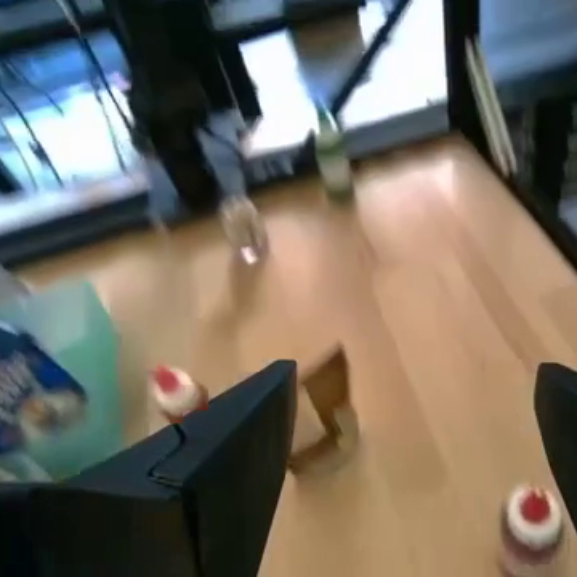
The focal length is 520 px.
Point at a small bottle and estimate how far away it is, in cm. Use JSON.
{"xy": [332, 151], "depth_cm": 59.0}
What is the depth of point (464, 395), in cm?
43.4
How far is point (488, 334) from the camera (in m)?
0.47
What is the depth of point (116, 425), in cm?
45.9
